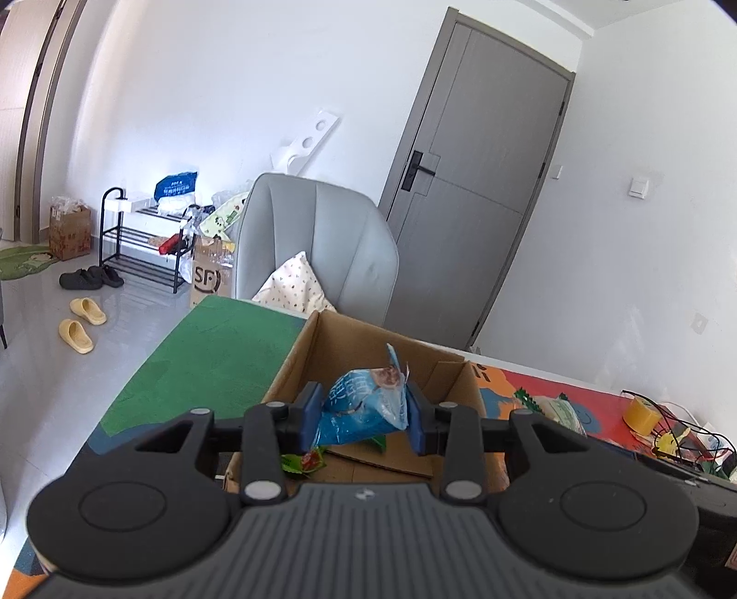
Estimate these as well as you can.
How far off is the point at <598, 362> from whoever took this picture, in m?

As far as I can tell, the point at <598, 362> is 1.07 metres from the camera.

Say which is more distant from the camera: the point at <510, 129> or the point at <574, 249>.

Depth comparison of the point at <510, 129> and the point at <574, 249>: the farther is the point at <510, 129>.

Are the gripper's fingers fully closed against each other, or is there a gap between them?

There is a gap between the fingers, with a packet in it.

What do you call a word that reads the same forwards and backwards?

A palindrome

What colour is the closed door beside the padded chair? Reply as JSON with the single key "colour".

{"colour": "grey"}

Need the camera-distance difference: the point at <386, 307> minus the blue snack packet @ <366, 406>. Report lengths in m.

The distance from the camera to the point at <386, 307> minus the distance to the blue snack packet @ <366, 406> comes out to 0.84 metres.

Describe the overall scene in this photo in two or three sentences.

A black two-fingered gripper is above a table with a colourful covering, with a packet between its fingers and an open cardboard box just beyond. Behind the table are a padded chair with a cushion and a door in a white wall. To the left, a low metal rack and some footwear stand on a shiny floor.

